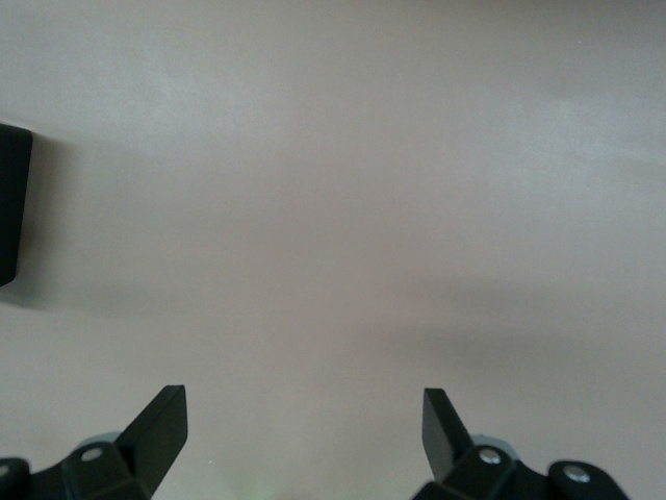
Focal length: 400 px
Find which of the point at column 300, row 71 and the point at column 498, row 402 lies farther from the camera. The point at column 498, row 402.
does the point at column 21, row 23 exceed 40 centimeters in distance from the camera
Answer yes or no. Yes.
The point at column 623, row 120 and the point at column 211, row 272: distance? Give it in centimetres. 60.5 centimeters.
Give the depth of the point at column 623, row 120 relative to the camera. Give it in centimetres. 53.9 centimeters.
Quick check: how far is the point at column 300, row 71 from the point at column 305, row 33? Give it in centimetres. 4.7 centimeters.
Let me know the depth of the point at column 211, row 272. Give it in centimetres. 57.7 centimeters.
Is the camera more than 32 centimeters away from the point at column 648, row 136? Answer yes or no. Yes.
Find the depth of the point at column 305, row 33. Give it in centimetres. 51.9 centimeters.
